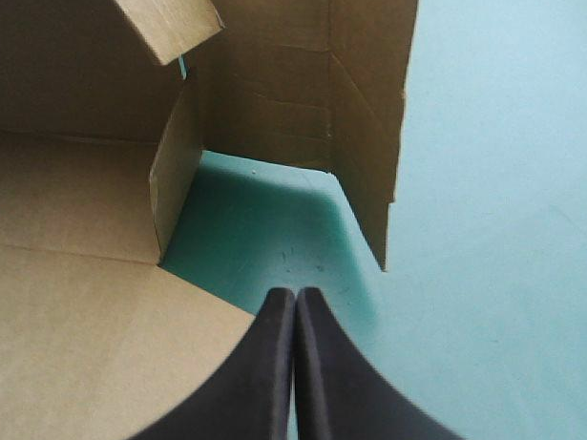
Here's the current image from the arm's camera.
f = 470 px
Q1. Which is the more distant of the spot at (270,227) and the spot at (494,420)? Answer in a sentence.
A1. Depth comparison of the spot at (270,227) and the spot at (494,420): the farther is the spot at (270,227).

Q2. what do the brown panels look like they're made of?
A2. brown cardboard

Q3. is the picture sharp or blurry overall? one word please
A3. sharp

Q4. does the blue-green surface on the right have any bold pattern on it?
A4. no, it looks mostly plain with no bold pattern.

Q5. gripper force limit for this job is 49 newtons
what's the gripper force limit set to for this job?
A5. the gripper force limit is 49 newtons.

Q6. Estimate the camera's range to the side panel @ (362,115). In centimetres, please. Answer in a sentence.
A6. The depth at the side panel @ (362,115) is 24.2 cm.

